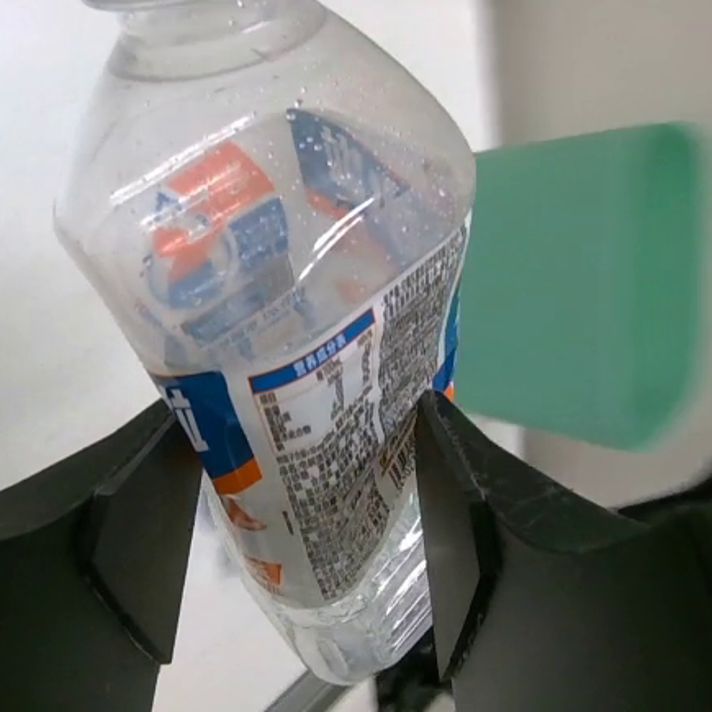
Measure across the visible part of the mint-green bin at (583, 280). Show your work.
Actual size ~ 18.0 cm
Edge pixels: (574, 435), (591, 134)
Size in pixels = sqrt((591 - 574)**2 + (435 - 134)**2) = 301 px
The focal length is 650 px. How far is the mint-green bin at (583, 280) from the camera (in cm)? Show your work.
Depth = focal length * actual size / size in pixels = 650 * 18.0 / 301 = 38.9 cm
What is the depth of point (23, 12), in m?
0.353
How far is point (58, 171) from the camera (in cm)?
37.6
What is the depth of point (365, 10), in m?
0.569
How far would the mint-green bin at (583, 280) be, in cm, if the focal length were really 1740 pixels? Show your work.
Depth = focal length * actual size / size in pixels = 1740 * 18.0 / 301 = 104.1 cm
